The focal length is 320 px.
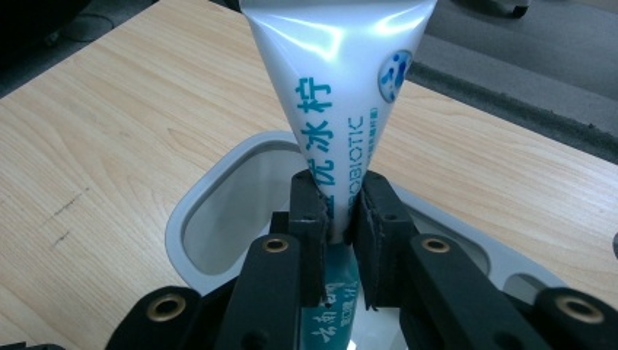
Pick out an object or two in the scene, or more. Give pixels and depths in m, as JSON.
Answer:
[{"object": "white cup-like holder", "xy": [235, 219], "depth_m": 0.165}]

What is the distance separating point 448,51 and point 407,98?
1.179m

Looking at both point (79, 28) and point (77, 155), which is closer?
point (77, 155)

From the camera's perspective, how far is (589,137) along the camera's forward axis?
3.572ft

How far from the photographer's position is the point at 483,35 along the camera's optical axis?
136.6cm

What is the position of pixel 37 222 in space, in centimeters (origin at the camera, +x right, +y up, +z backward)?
(-20.3, -3.5, -23.5)

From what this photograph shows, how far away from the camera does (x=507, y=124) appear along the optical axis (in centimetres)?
30.5

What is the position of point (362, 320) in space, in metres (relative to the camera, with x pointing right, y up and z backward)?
(0.035, -0.094, -0.205)

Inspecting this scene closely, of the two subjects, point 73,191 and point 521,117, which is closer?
point 73,191

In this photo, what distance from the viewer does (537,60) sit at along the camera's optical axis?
1.290 m

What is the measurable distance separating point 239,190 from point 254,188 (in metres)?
0.010

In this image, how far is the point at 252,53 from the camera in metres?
0.346

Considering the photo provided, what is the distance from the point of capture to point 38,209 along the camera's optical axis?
24.1cm

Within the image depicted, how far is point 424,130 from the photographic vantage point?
29.6cm

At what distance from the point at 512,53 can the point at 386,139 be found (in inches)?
54.04

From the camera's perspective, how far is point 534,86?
3.964 ft

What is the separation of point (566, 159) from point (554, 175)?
0.025 meters

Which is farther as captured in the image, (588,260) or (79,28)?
(79,28)
